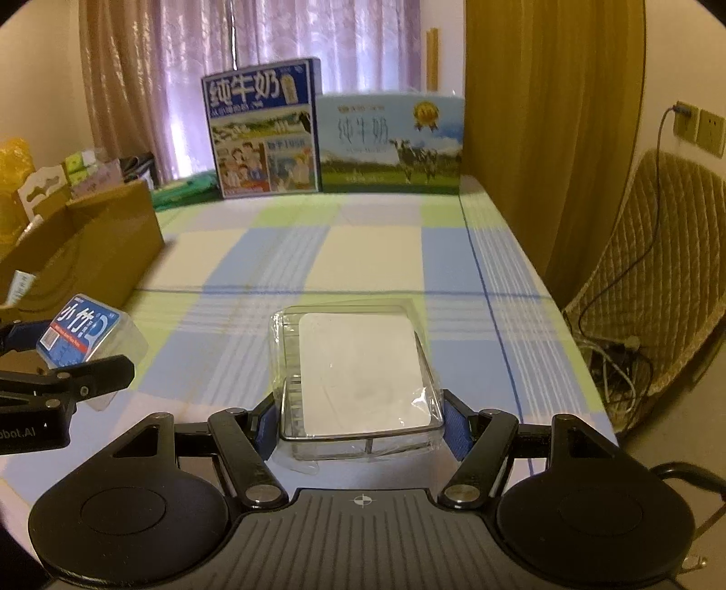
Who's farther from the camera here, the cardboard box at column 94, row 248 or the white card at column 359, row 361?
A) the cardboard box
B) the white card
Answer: A
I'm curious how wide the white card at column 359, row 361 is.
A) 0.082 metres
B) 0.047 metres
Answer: B
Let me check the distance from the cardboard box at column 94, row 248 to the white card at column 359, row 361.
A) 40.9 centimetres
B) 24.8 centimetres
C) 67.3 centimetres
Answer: A
